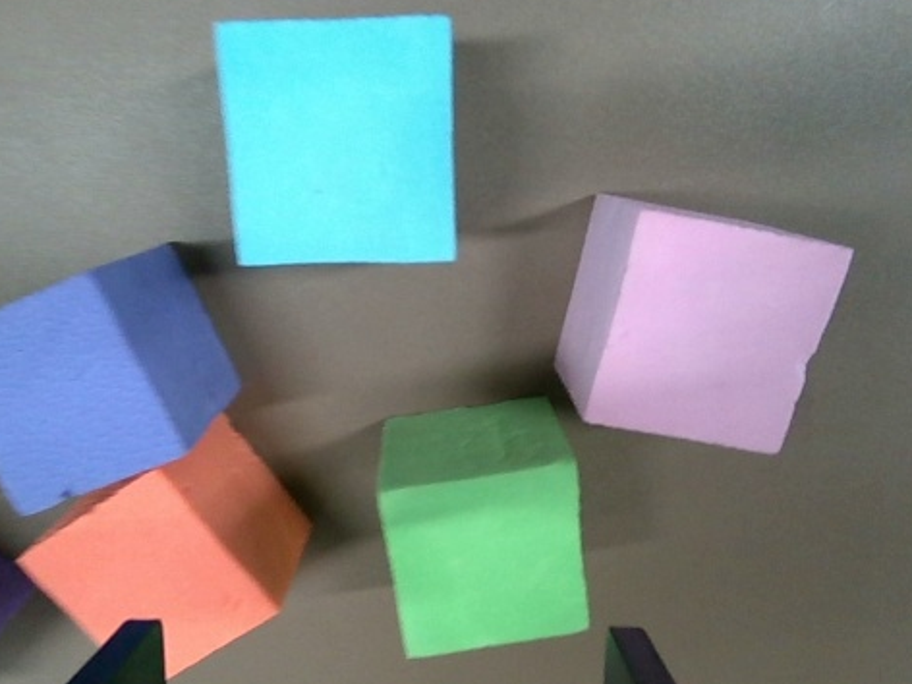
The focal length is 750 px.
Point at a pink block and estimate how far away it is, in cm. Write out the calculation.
Location: (700, 313)
Edge pixels: (673, 436), (724, 219)
Size in pixels = √((724 - 673)² + (436 - 219)²) = 223 px
Real size ≈ 6.2 cm
Distance = focal length × real size / size in pixels = 750 × 6.2 / 223 = 20.9 cm
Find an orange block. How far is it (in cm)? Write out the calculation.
Location: (192, 545)
Edge pixels: (84, 627), (277, 482)
Size in pixels = √((277 - 84)² + (627 - 482)²) = 241 px
Real size ≈ 8.0 cm
Distance = focal length × real size / size in pixels = 750 × 8.0 / 241 = 24.9 cm
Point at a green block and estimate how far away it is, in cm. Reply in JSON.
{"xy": [480, 503], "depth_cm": 22.6}
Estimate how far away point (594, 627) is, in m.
0.31
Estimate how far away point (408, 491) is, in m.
0.23
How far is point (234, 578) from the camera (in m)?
0.24
